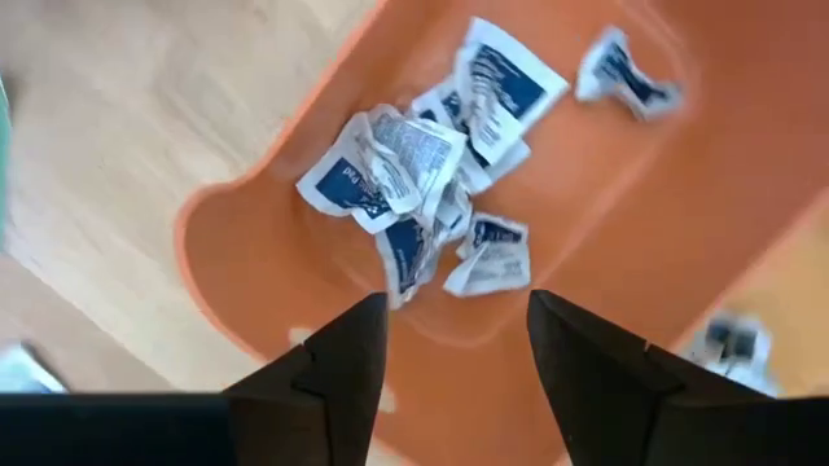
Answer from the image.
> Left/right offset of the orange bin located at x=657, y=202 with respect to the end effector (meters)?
right by 0.090 meters
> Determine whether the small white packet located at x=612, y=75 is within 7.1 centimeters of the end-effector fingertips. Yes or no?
no
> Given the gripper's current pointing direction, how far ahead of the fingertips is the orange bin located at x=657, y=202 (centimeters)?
about 7.3 centimeters
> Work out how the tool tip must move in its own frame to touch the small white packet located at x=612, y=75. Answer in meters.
right by 0.073 meters, up by 0.057 meters, forward by 0.096 meters
